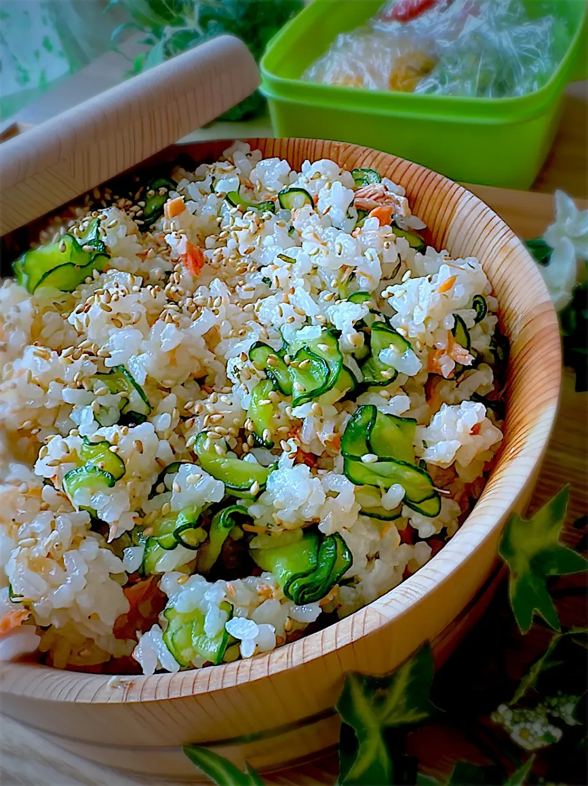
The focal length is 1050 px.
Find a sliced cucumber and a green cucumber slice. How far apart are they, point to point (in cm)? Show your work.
Sliced cucumber: at (305, 564), depth ≈ 30.8 cm
Green cucumber slice: at (391, 477), depth ≈ 31.7 cm
Difference across the image ≈ 3.6 cm
Depth difference = 31.7 − 30.8 = 0.9 cm
Straight-line distance = √(difference across the image² + depth difference²) = √(3.6² + 0.9²) = 3.7 cm
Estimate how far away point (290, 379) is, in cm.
34.1
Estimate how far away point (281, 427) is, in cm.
33.5
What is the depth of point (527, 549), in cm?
30.4
